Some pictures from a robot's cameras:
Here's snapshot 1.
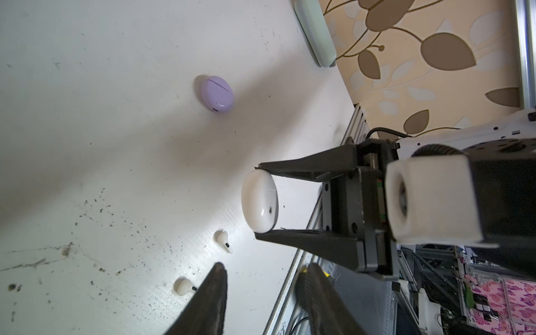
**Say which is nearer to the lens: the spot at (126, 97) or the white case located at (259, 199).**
The white case located at (259, 199).

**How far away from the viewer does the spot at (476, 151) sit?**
7.0 centimetres.

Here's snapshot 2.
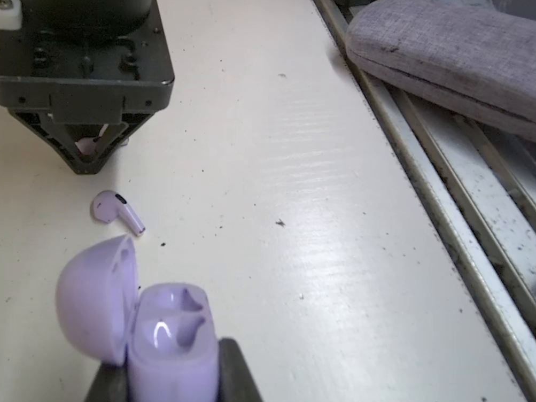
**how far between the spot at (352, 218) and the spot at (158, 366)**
15.8 centimetres.

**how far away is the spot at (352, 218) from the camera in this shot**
21.5 centimetres.

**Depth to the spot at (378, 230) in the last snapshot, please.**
21.3 centimetres.

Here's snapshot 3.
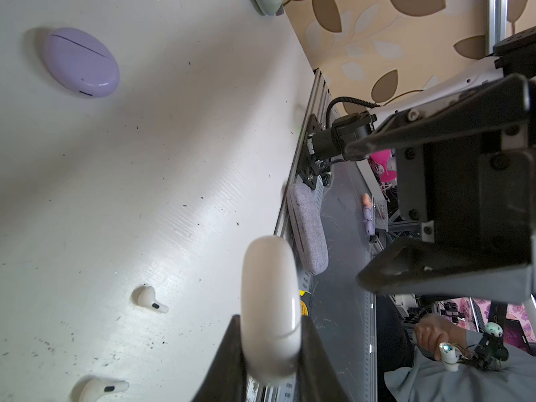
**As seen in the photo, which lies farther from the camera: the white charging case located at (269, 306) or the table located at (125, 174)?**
The table.

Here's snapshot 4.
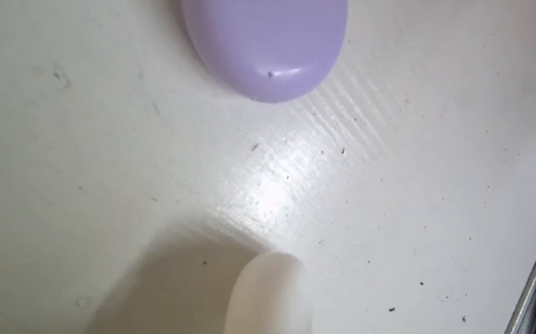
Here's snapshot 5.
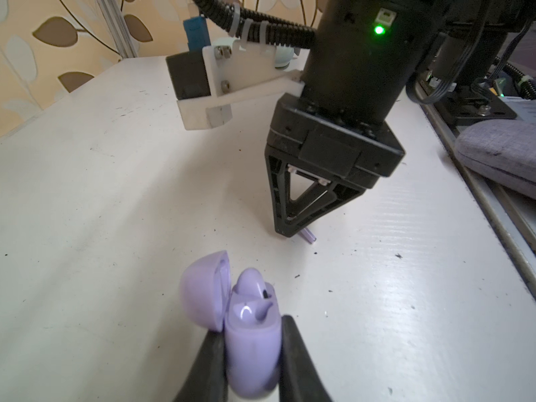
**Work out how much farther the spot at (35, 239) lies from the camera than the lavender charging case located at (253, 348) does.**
14.9 centimetres.

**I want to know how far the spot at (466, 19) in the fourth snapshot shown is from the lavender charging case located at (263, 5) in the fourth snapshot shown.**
12.8 centimetres.

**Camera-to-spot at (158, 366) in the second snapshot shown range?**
7.3 centimetres.

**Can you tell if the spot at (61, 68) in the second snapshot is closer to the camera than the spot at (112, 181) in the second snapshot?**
Yes.

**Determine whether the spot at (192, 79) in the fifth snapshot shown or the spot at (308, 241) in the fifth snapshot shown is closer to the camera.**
The spot at (192, 79) in the fifth snapshot shown.

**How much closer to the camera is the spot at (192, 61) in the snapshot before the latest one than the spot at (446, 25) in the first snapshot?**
43.8 centimetres.

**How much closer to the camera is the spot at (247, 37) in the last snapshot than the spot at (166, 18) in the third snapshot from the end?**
14.3 centimetres.

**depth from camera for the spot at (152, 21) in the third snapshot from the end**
26.2 centimetres.

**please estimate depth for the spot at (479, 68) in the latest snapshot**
30.2 centimetres.

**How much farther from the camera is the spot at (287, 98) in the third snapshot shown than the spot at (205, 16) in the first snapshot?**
20.0 centimetres.

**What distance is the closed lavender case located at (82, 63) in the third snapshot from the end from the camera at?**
18.3 centimetres.

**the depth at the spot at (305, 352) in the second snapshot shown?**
17.6 centimetres.

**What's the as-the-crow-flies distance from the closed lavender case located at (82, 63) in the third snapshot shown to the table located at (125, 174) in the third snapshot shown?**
8.8 centimetres.

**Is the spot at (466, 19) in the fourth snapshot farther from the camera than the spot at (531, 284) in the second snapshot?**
No.

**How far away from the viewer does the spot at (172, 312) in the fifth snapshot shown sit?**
16.7 centimetres.

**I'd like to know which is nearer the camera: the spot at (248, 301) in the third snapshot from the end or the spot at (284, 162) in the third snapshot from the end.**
The spot at (248, 301) in the third snapshot from the end.

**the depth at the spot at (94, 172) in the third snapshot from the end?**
19.5 centimetres.

